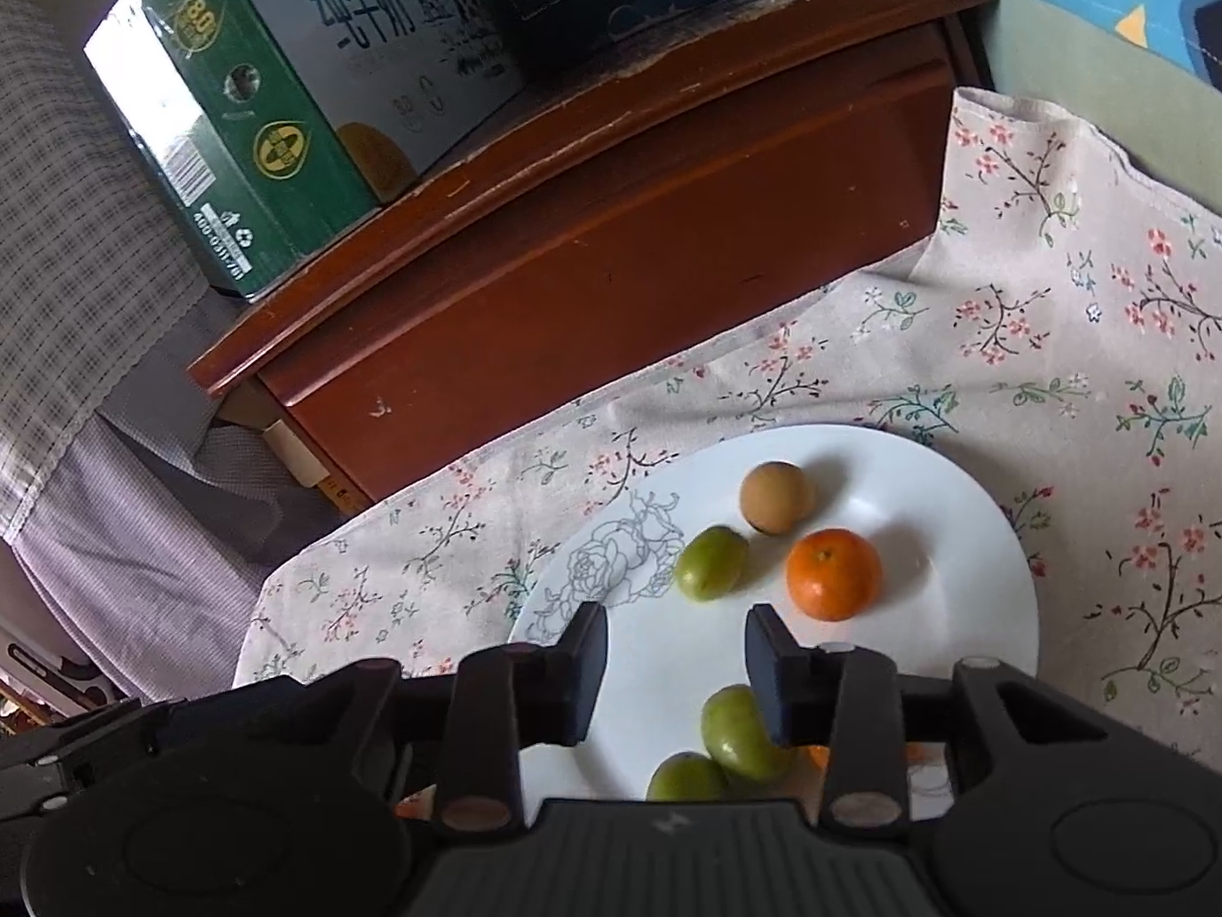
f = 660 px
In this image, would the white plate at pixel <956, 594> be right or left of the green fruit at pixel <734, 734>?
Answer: right
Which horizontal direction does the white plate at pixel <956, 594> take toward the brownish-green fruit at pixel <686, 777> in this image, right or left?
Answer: left
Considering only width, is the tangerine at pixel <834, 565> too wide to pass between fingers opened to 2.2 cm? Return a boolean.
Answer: true
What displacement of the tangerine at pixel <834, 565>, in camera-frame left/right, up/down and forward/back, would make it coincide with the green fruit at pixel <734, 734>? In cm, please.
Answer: left by 3.5 cm, down by 4.8 cm and back by 2.6 cm
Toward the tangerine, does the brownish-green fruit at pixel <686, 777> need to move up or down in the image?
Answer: up
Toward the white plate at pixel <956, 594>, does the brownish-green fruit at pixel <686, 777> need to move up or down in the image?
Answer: up
